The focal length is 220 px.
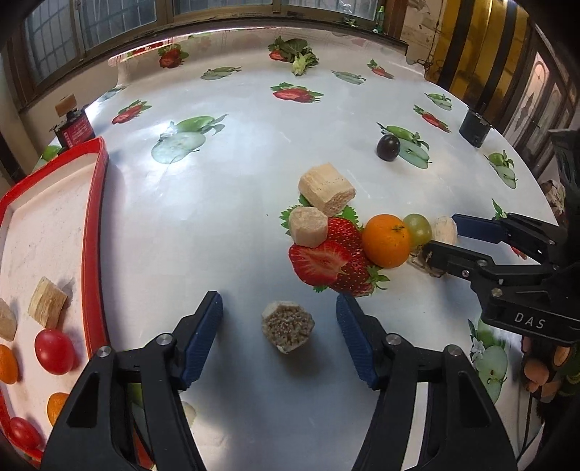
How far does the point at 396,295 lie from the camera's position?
12.9cm

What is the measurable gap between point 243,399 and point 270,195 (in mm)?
139

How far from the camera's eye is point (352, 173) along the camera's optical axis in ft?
0.61

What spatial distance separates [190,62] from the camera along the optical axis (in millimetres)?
372

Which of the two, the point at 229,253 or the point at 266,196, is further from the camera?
the point at 266,196

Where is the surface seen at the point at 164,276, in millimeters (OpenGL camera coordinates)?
(-73, -25, -129)

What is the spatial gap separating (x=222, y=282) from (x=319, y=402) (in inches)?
3.55

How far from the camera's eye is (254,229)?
15.1 cm

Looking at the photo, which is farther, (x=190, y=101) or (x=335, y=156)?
(x=190, y=101)

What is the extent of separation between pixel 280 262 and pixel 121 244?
12.1 cm

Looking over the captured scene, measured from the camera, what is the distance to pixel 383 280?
13.4 centimetres

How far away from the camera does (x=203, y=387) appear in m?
0.10

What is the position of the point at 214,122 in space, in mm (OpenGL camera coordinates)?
(-75, 133, -226)

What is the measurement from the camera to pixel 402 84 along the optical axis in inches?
16.02

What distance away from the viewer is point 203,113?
24.0 cm

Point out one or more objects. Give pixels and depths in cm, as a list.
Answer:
- red tray (92, 232): 11.9 cm
- beige chunk (288, 330): 9.7 cm
- green grape (418, 229): 13.3 cm

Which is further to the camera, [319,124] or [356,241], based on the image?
[319,124]
